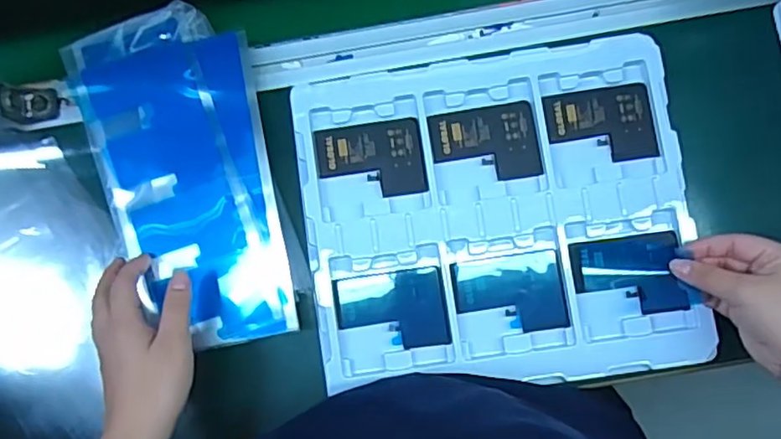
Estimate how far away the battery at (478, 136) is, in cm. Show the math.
Edges: (432, 154), (537, 136)
Actual size ≈ 9.2 cm
Size in pixels = √((537 − 432)² + (154 − 136)²) = 107 px
Focal length ≈ 610 px
Depth = focal length × actual size / size in pixels = 610 × 9.2 / 107 = 52.4 cm
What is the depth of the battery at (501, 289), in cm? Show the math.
Edges: (455, 304), (564, 287)
Actual size ≈ 9.3 cm
Size in pixels = √((564 − 455)² + (304 − 287)²) = 110 px
Depth = focal length × actual size / size in pixels = 610 × 9.3 / 110 = 51.6 cm
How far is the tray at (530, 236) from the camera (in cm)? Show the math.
Edges: (307, 249), (684, 193)
Actual size ≈ 32.5 cm
Size in pixels = √((684 − 307)² + (249 − 193)²) = 381 px
Depth = focal length × actual size / size in pixels = 610 × 32.5 / 381 = 52.0 cm
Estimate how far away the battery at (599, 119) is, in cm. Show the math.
Edges: (548, 134), (653, 119)
Actual size ≈ 9.3 cm
Size in pixels = √((653 − 548)² + (134 − 119)²) = 106 px
Depth = focal length × actual size / size in pixels = 610 × 9.3 / 106 = 53.5 cm
